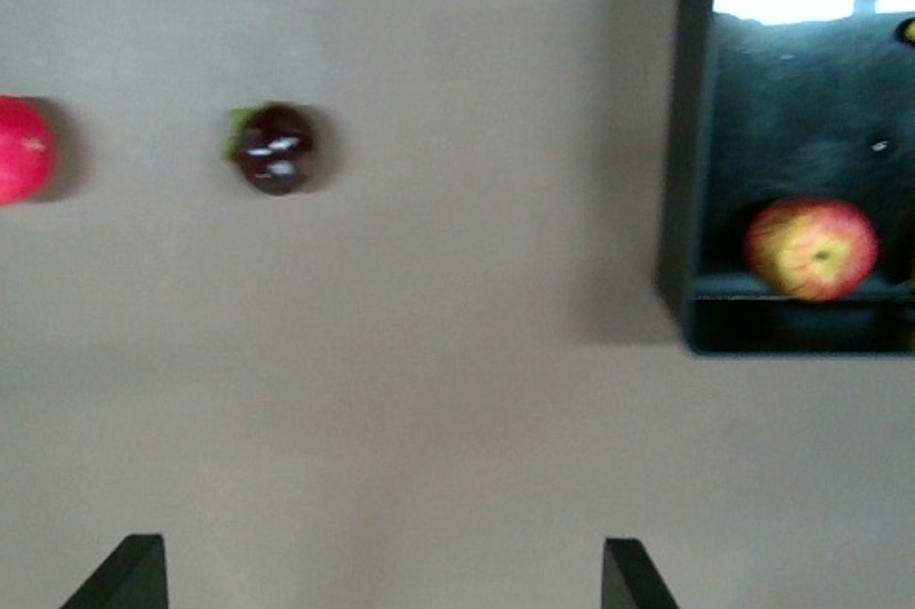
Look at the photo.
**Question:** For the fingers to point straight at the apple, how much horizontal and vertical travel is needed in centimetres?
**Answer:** right: 25.4 centimetres, up: 6.8 centimetres

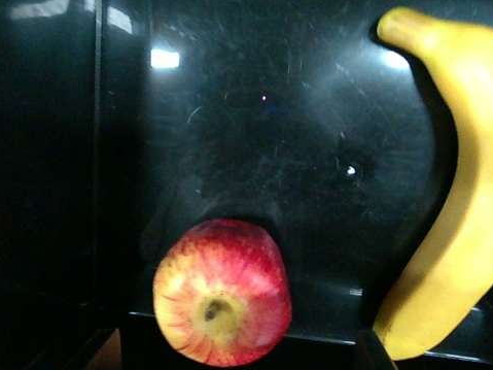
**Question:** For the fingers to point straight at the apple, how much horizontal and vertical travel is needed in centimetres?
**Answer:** left: 0.8 centimetres, up: 1.9 centimetres

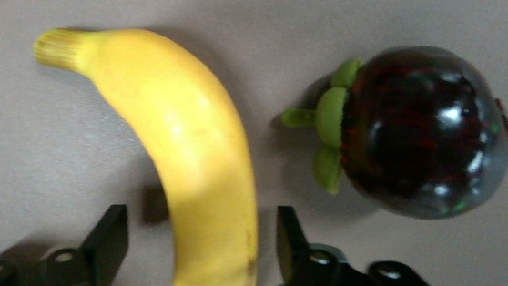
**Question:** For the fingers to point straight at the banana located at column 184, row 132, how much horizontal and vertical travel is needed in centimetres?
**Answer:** left: 0.3 centimetres, up: 5.4 centimetres

